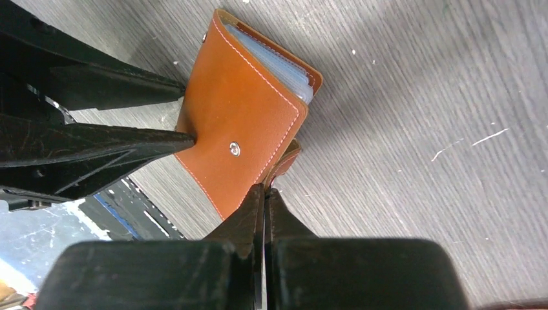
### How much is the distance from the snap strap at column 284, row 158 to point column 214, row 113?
Measured in 3D, the distance from the snap strap at column 284, row 158 to point column 214, row 113 is 48 mm.

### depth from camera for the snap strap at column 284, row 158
As far as I can tell, the snap strap at column 284, row 158 is 151 mm from the camera.

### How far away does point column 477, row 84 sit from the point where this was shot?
The camera is separated from point column 477, row 84 by 137 mm.

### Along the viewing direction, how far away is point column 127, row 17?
The scene depth at point column 127, row 17 is 176 mm.

